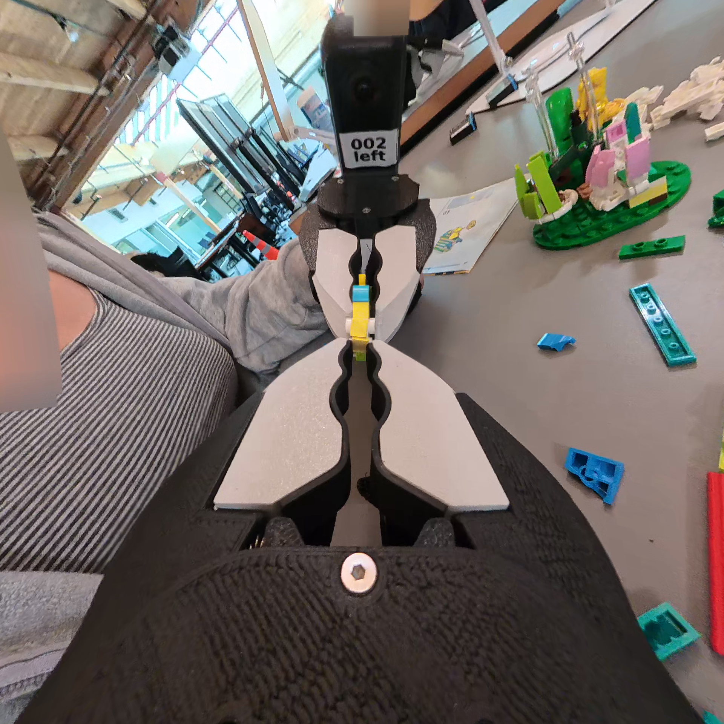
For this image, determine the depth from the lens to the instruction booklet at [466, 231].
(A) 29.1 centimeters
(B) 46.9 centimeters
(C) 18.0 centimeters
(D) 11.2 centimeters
(A) 29.1 centimeters
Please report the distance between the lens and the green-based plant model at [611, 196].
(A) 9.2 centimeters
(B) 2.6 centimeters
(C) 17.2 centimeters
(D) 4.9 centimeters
(C) 17.2 centimeters
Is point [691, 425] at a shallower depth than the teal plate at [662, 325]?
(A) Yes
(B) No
(A) Yes
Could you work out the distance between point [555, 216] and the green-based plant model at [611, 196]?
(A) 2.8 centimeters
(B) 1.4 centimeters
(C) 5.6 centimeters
(A) 2.8 centimeters
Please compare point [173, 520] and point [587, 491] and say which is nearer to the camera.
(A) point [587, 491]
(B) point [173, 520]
(B) point [173, 520]
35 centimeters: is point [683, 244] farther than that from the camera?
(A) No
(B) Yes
(A) No
